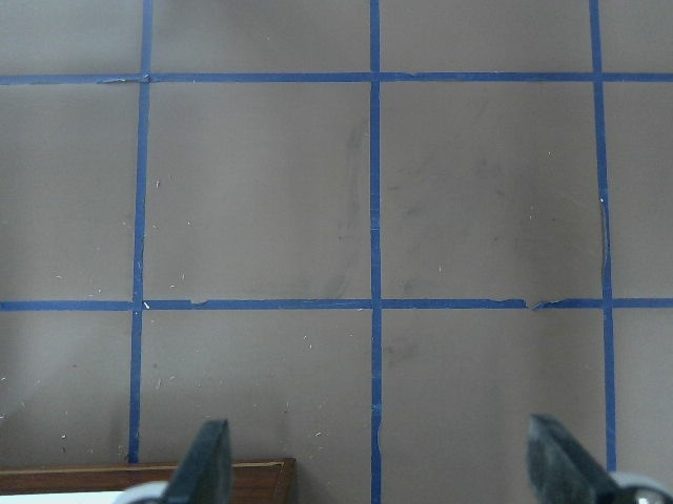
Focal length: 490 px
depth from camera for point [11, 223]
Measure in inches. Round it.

20 inches

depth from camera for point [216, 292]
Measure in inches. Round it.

20 inches

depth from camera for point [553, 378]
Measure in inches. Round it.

19 inches

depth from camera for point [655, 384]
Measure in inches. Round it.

19 inches

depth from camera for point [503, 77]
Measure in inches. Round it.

20 inches

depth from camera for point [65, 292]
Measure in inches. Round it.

20 inches

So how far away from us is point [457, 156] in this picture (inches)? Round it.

20 inches

